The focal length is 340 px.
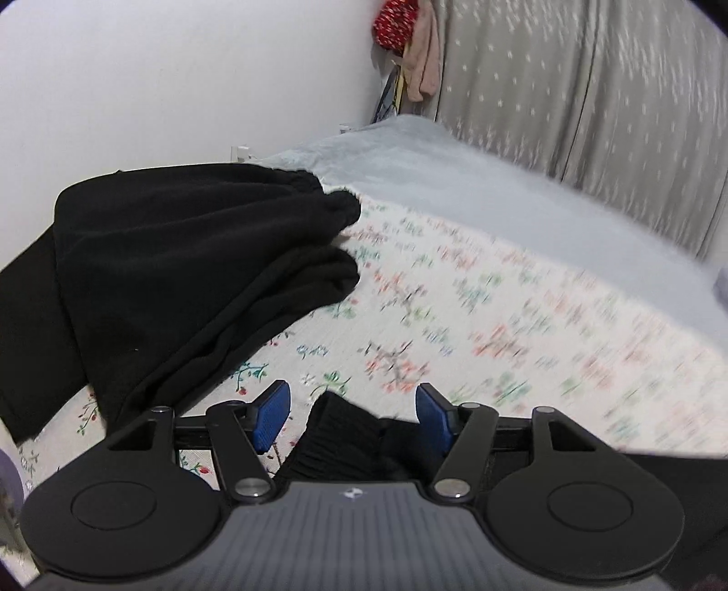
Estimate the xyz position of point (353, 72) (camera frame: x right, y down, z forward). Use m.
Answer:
(0.004, -1.377, 1.616)

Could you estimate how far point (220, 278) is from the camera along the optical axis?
0.232 metres

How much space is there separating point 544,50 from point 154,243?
2240 mm

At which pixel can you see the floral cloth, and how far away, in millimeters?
(455, 318), 308 millimeters

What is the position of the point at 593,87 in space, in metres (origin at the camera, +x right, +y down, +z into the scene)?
(1.377, -1.286, 1.262)

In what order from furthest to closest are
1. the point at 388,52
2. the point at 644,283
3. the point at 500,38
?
the point at 388,52
the point at 500,38
the point at 644,283

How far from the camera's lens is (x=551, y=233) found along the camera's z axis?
1.809ft

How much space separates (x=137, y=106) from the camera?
74.6cm

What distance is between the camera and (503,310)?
1.073 feet

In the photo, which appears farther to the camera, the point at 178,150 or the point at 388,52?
the point at 388,52

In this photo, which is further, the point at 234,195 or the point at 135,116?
the point at 135,116

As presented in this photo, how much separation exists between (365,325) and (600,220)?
85.3 cm

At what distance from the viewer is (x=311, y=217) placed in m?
0.295

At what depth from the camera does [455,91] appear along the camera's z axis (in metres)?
1.747

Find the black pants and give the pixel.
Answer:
(346,437)

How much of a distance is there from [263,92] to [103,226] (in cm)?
129.6

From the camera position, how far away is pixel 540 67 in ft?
4.563

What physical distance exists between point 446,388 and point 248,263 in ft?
0.579

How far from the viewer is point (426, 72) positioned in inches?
66.42
